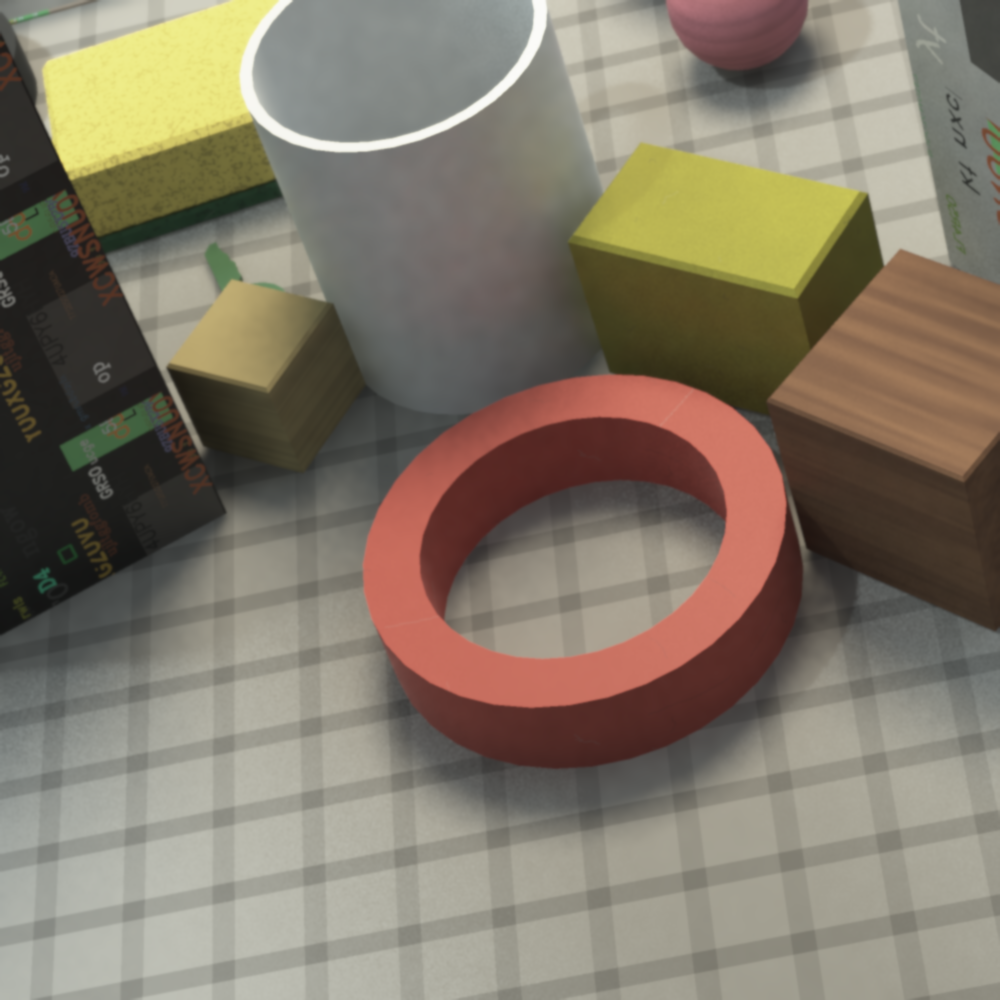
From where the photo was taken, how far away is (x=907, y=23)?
0.76 m

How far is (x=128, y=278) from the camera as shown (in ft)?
2.95

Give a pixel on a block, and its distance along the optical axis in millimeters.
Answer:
(720, 270), 767 millimeters

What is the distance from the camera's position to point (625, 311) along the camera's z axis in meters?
0.80

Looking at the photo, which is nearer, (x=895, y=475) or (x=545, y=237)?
(x=895, y=475)

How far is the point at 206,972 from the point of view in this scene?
729mm

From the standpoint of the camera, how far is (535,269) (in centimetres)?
80.0

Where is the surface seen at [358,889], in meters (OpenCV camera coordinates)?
(-0.033, 0.091, 0.734)

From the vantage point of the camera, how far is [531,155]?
780 mm

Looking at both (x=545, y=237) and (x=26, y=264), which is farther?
(x=545, y=237)

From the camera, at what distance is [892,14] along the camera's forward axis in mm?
892

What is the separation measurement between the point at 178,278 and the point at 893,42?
0.695ft

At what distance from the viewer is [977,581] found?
72.6 centimetres

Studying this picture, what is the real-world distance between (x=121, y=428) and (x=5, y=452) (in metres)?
0.03

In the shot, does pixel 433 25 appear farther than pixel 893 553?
Yes

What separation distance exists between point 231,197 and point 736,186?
0.587 feet

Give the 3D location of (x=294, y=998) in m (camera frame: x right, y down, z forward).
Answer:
(-0.047, 0.113, 0.718)

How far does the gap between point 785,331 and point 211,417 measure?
15.9 centimetres
